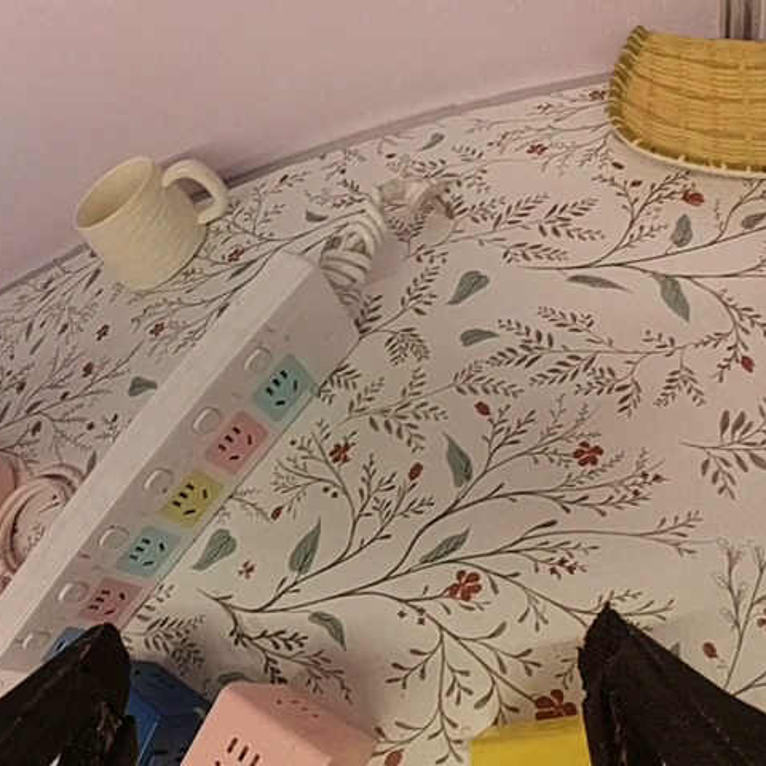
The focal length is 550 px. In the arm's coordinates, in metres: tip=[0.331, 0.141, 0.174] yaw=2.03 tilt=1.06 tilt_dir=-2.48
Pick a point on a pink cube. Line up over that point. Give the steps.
Pink cube: pixel (259, 725)
Going straight down, the gripper lands at: (482, 674)
Error right in the picture ≈ -0.084 m
Error up in the picture ≈ -0.020 m
Picture right, in the arm's axes = (cos(yaw), sin(yaw)) = (cos(2.03), sin(2.03)) = (-0.443, 0.896)
Picture up, in the arm's axes = (-sin(yaw), cos(yaw)) = (-0.896, -0.443)
Move = error right × picture right + error up × picture up = -0.084 × (-0.443, 0.896) + (-0.020) × (-0.896, -0.443) = (0.055, -0.066) m
New position = tip + move = (0.331, 0.141) + (0.055, -0.066) = (0.386, 0.075) m
Distance to move = √(0.055² + (-0.066)²) = 0.086 m
Lined up already (within 0.02 m)? 0.086 ≥ 0.02, so no
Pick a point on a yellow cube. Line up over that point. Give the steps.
Yellow cube: pixel (535, 742)
Going straight down, the gripper lands at: (482, 674)
Error right in the picture ≈ 0.025 m
Error up in the picture ≈ -0.030 m
Picture right, in the arm's axes = (cos(yaw), sin(yaw)) = (cos(2.03), sin(2.03)) = (-0.443, 0.896)
Picture up, in the arm's axes = (-sin(yaw), cos(yaw)) = (-0.896, -0.443)
Move = error right × picture right + error up × picture up = 0.025 × (-0.443, 0.896) + (-0.030) × (-0.896, -0.443) = (0.016, 0.036) m
New position = tip + move = (0.331, 0.141) + (0.016, 0.036) = (0.347, 0.177) m
Distance to move = √(0.016² + 0.036²) = 0.039 m
Lined up already (within 0.02 m)? 0.039 ≥ 0.02, so no
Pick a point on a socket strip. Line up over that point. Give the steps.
Socket strip: pixel (284, 334)
Going straight down, the gripper lands at: (482, 674)
Error right in the picture ≈ -0.076 m
Error up in the picture ≈ 0.176 m
Picture right, in the arm's axes = (cos(yaw), sin(yaw)) = (cos(2.03), sin(2.03)) = (-0.443, 0.896)
Picture up, in the arm's axes = (-sin(yaw), cos(yaw)) = (-0.896, -0.443)
Move = error right × picture right + error up × picture up = -0.076 × (-0.443, 0.896) + 0.176 × (-0.896, -0.443) = (-0.124, -0.146) m
New position = tip + move = (0.331, 0.141) + (-0.124, -0.146) = (0.207, -0.005) m
Distance to move = √((-0.124)² + (-0.146)²) = 0.192 m
Lined up already (within 0.02 m)? 0.192 ≥ 0.02, so no
